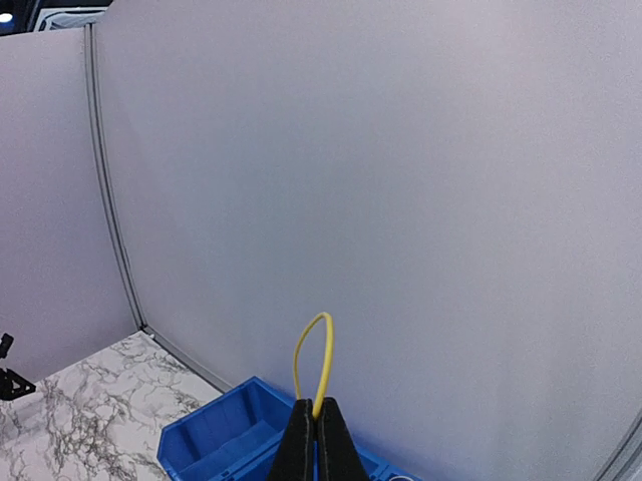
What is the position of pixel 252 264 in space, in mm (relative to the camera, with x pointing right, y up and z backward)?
(-94, -40, -536)

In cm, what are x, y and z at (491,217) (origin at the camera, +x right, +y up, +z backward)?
(16.5, 1.9, -29.1)

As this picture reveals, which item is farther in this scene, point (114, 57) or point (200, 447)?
point (114, 57)

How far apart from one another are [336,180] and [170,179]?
0.394 meters

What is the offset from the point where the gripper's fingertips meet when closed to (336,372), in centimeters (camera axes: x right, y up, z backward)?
(3.4, -14.6, -39.2)

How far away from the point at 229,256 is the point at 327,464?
1.737 feet

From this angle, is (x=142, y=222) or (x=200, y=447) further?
(x=142, y=222)

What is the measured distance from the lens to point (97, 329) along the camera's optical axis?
0.913 metres

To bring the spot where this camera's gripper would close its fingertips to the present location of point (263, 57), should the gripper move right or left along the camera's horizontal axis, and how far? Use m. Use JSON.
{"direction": "left", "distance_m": 0.064}

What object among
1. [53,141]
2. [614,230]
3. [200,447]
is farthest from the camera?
[53,141]

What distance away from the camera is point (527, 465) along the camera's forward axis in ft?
1.057

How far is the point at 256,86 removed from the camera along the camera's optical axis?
0.424m

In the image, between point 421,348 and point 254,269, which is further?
point 254,269

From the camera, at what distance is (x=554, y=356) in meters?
0.279

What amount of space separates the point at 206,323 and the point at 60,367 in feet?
1.919

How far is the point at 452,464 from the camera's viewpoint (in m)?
0.398

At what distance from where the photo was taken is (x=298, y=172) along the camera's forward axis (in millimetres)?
423

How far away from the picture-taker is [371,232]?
381mm

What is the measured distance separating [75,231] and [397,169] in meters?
0.911

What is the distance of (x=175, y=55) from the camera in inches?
20.48

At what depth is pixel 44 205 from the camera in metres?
0.748

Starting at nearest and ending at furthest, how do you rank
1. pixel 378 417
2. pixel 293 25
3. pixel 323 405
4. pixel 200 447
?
pixel 323 405 → pixel 293 25 → pixel 378 417 → pixel 200 447

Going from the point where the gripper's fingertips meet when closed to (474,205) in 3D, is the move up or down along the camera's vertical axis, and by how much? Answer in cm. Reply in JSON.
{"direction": "up", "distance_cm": 8.2}

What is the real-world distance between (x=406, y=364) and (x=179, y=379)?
1.972ft

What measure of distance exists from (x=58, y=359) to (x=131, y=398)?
0.359 metres

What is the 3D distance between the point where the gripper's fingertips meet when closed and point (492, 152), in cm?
27.2

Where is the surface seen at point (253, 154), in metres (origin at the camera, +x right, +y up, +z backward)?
(-0.082, 0.115, -0.464)
